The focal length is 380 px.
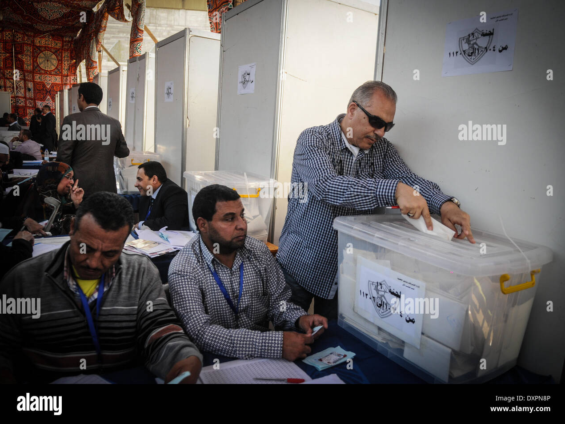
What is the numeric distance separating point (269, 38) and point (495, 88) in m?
1.67

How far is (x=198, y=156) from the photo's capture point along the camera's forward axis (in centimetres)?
413

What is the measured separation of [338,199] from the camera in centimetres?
151

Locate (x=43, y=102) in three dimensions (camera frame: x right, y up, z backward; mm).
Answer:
(-8727, 4013, -14073)

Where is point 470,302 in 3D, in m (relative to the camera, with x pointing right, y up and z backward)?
(0.51, -0.25, -1.04)

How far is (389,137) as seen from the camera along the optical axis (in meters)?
1.86

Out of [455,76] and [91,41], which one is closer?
[455,76]

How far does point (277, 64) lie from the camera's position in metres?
2.53

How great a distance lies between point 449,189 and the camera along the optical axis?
156 centimetres

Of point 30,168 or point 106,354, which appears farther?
point 30,168

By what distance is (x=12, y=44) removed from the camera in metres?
13.1

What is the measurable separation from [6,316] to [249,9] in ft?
8.31

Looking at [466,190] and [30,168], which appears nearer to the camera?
[466,190]

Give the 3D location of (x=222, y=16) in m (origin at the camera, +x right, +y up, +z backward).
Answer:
(-0.51, 1.66, -3.27)

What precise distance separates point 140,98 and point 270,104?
4.11m

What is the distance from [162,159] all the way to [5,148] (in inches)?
60.2

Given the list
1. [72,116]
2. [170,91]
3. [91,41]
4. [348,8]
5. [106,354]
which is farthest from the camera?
[91,41]

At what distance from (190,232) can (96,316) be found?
1546 millimetres

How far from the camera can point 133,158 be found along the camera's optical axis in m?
4.43

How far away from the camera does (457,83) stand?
151cm

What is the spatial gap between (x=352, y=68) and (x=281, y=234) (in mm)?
1398

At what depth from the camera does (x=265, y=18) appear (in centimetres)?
265

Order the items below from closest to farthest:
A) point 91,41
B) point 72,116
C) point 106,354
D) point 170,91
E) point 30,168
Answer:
1. point 106,354
2. point 72,116
3. point 170,91
4. point 30,168
5. point 91,41
